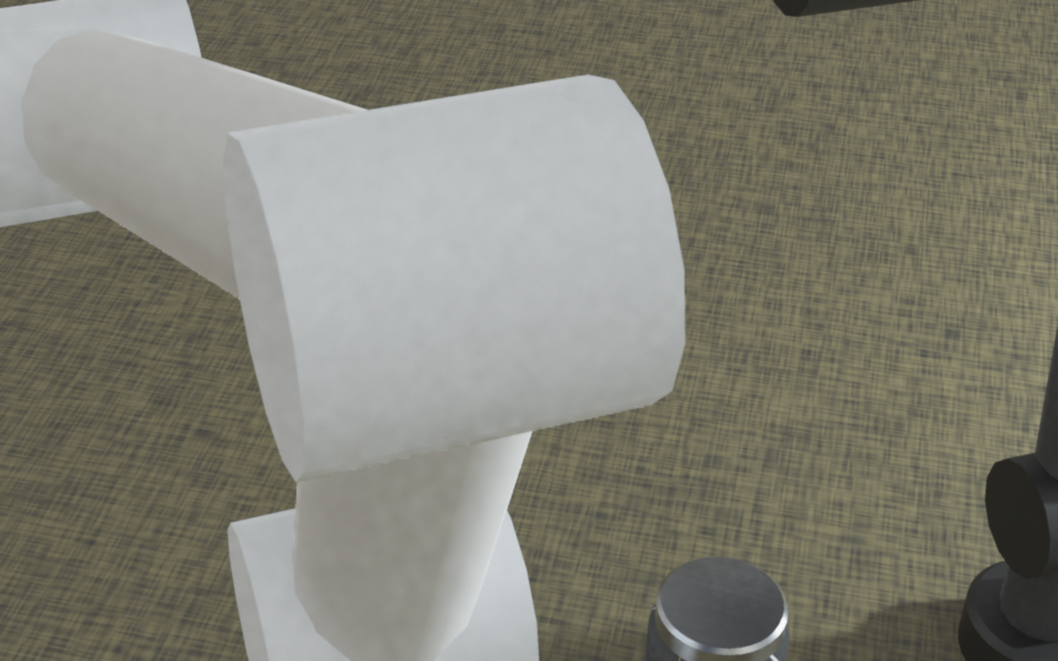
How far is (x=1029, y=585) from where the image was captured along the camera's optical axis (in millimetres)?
916

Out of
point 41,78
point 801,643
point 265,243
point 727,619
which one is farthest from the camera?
point 801,643

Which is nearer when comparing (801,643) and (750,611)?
(750,611)

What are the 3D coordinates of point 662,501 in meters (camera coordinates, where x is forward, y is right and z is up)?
(1.058, 0.081, -0.103)

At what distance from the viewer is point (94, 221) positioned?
4.179 ft

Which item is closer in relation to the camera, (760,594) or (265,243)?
(265,243)

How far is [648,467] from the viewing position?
3.547 ft

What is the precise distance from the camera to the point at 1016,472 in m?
0.885

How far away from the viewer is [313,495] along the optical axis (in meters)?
0.588

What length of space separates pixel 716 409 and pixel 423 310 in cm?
69.3

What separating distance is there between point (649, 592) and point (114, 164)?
1.528 ft

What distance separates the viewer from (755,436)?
1.105m

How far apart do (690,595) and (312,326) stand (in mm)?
438

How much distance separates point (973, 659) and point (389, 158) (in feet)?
1.992

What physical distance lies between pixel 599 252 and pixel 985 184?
0.936 meters

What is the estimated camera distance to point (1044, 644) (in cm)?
92.8

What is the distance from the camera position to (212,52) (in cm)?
146.8

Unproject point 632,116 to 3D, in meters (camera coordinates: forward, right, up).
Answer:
(0.479, 0.028, 0.059)

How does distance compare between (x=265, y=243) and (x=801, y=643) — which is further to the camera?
(x=801, y=643)

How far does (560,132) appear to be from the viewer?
472mm

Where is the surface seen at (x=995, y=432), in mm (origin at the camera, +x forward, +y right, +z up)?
(1113, 297, -65)

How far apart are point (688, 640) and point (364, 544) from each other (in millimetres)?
278

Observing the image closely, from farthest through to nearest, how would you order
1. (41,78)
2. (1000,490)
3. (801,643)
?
1. (801,643)
2. (1000,490)
3. (41,78)
